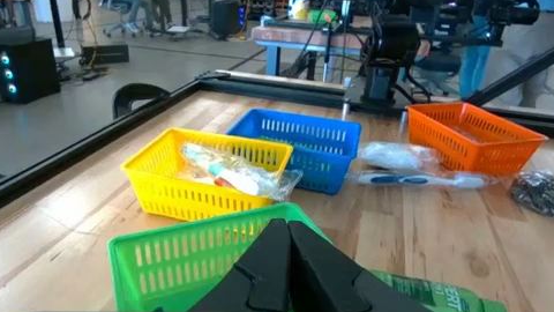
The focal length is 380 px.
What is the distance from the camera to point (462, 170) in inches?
20.02

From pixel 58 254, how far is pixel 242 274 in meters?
0.322

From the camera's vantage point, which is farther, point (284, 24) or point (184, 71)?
point (184, 71)

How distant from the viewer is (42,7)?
145.81 inches

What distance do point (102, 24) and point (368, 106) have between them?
4582 millimetres

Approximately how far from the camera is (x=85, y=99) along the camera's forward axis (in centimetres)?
305.7

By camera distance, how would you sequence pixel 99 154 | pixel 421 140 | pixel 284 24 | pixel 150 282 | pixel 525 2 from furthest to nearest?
1. pixel 284 24
2. pixel 525 2
3. pixel 421 140
4. pixel 99 154
5. pixel 150 282

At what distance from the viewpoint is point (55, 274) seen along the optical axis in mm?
298

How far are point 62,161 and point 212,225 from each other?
28.5 centimetres

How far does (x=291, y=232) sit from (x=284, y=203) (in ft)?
0.723

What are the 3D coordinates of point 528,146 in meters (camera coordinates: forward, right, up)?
(0.502, 0.322, 0.012)

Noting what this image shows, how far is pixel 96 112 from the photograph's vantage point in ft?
9.135

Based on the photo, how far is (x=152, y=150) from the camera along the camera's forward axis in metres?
0.405

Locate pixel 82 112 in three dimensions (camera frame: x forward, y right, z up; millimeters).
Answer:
(2765, -1481, 329)

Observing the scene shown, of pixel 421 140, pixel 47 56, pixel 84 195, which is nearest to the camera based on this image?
pixel 84 195

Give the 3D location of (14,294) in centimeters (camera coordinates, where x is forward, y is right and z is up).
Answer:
(27.5, -20.9, -10.9)

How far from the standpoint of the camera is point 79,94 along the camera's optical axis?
317.4 cm

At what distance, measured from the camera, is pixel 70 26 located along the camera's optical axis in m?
4.111

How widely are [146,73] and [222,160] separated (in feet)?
11.872

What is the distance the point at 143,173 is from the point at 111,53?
4091mm

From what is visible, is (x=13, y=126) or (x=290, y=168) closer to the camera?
(x=290, y=168)

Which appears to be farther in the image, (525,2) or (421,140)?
(525,2)

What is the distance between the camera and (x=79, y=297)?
0.915 ft
